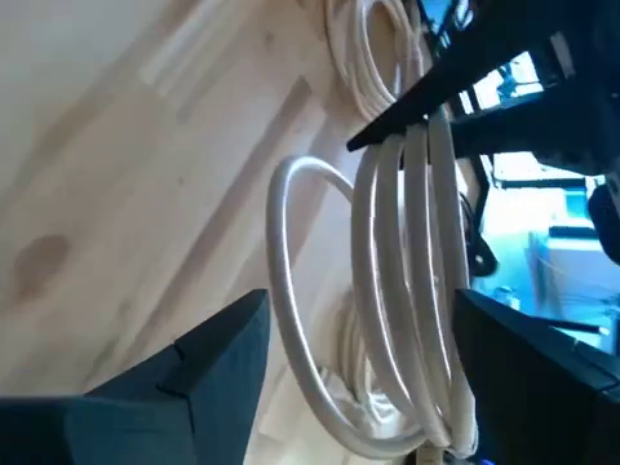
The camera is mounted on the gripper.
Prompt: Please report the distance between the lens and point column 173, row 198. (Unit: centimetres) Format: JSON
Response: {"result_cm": 25.4}

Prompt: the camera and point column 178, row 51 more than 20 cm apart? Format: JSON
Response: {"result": true}

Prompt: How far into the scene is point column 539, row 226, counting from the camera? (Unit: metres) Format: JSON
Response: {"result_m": 4.174}

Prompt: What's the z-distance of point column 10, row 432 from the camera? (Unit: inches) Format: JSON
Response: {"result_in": 1.4}

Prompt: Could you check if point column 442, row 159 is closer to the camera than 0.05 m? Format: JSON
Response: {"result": false}

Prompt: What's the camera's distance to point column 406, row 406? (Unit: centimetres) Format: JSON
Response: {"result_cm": 12.9}

